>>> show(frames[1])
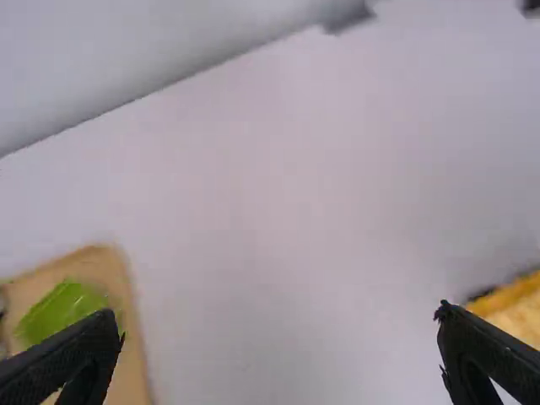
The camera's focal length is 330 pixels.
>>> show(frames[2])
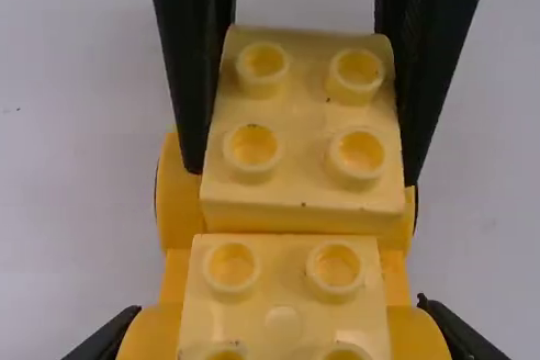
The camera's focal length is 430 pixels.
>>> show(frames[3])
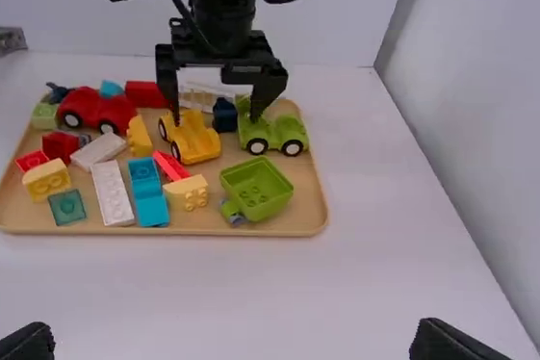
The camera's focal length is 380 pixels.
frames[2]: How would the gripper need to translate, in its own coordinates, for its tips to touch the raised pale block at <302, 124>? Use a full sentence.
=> Using the gripper's own axes, the move from the fingertips to the raised pale block at <302, 124> is 0.1 inches to the right, 1.9 inches up and 0.1 inches back.
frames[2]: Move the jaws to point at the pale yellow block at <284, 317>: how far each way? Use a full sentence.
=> In the plane at right angles to the fingers, the tool must move to align with the pale yellow block at <284, 317> by 0.0 inches to the right and 1.0 inches up.
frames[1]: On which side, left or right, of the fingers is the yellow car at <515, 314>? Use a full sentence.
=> The yellow car at <515, 314> is positioned to the gripper's right.
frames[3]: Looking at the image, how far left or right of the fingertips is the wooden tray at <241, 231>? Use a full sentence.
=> The side offset from the fingertips to the wooden tray at <241, 231> works out to 0.3 inches to the right.
